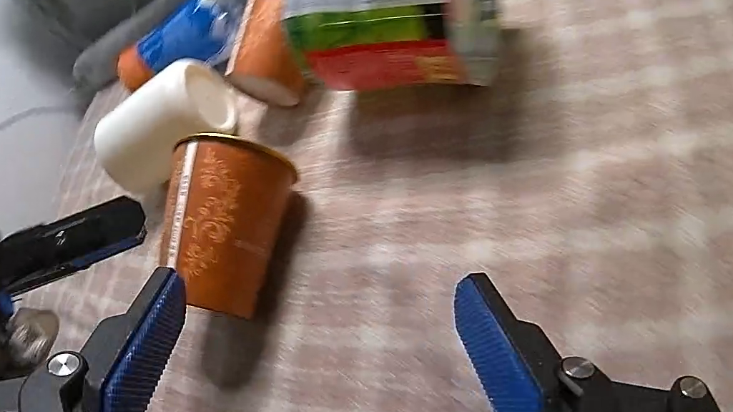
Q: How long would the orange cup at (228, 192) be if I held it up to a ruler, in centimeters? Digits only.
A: 8.4
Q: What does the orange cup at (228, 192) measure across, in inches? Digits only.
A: 2.3
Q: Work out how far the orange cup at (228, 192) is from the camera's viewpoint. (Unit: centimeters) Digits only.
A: 20.8
